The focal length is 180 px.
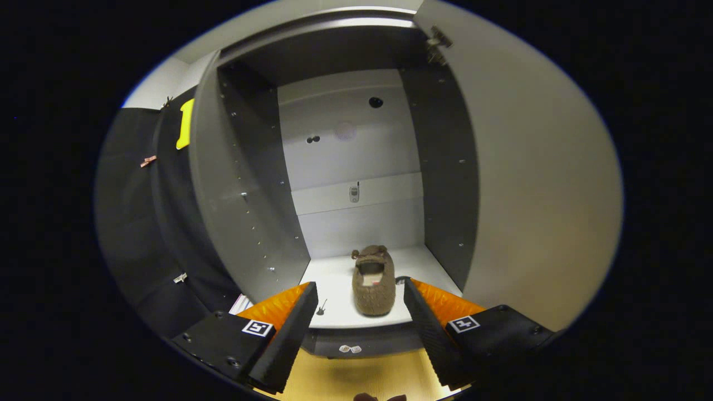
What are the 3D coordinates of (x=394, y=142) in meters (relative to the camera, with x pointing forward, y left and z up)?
(0.397, -0.077, 0.174)

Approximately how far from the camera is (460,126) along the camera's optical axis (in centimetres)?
20.2

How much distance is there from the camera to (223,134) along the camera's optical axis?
0.18 meters

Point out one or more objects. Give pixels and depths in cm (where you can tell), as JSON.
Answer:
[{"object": "pale back panel", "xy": [351, 161], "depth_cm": 41.1}, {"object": "metal hinge", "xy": [436, 42]}, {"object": "open grey shoe cabinet", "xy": [245, 184], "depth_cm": 24.0}]

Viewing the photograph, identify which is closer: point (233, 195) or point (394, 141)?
point (233, 195)

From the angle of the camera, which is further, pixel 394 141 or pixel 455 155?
pixel 394 141

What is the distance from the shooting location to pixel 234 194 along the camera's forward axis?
212 mm

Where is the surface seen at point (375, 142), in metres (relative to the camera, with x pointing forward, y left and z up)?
(0.397, -0.032, 0.174)

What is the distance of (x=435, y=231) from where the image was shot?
1.295 ft

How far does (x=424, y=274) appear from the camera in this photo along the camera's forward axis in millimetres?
348

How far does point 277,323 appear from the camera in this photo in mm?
77

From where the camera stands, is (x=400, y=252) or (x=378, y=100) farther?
(x=400, y=252)

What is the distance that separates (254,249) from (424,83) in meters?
0.44

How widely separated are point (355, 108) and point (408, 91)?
138 mm

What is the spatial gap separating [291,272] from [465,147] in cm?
41.3

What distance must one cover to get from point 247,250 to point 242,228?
0.126ft

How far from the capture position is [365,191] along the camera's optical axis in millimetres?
434

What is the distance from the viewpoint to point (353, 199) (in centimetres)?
44.0
